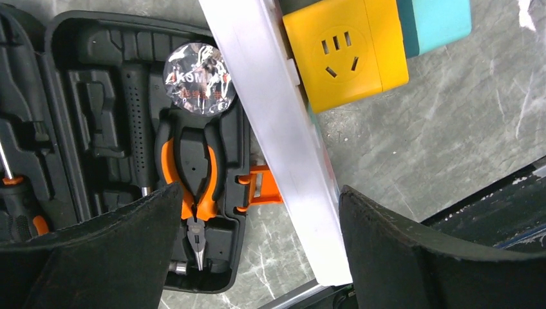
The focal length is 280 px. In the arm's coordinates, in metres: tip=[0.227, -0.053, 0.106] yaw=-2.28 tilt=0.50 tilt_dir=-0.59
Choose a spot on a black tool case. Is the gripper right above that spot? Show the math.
Black tool case: at (65, 130)
Spot straight below the gripper: (264, 171)
Gap right in the image ~ -0.164 m
Gap up in the image ~ 0.007 m
Image right, in the arm's axes = (cos(yaw), sin(yaw)) = (cos(-2.28), sin(-2.28)) = (-0.651, -0.759)
Image up, in the arm's axes = (-sin(yaw), cos(yaw)) = (0.759, -0.651)
Move = gap right * image right + gap up * image up = -0.164 * (-0.651, -0.759) + 0.007 * (0.759, -0.651) = (0.112, 0.120) m
Goal = tip + move = (0.227, -0.053) + (0.112, 0.120) = (0.339, 0.067) m
Length of the move = sqrt(0.112**2 + 0.120**2) = 0.164 m
Lined up (within 0.02 m)? 0.164 >= 0.02, so no
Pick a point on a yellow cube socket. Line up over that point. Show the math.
Yellow cube socket: at (344, 32)
Spot straight below the gripper: (264, 171)
Gap right in the image ~ 0.042 m
Gap up in the image ~ 0.078 m
Image right, in the arm's axes = (cos(yaw), sin(yaw)) = (cos(-2.28), sin(-2.28)) = (-0.651, -0.759)
Image up, in the arm's axes = (-sin(yaw), cos(yaw)) = (0.759, -0.651)
Move = gap right * image right + gap up * image up = 0.042 * (-0.651, -0.759) + 0.078 * (0.759, -0.651) = (0.032, -0.083) m
Goal = tip + move = (0.227, -0.053) + (0.032, -0.083) = (0.259, -0.136) m
Length of the move = sqrt(0.032**2 + (-0.083)**2) = 0.089 m
Already lined up (within 0.02 m)? 0.089 >= 0.02, so no
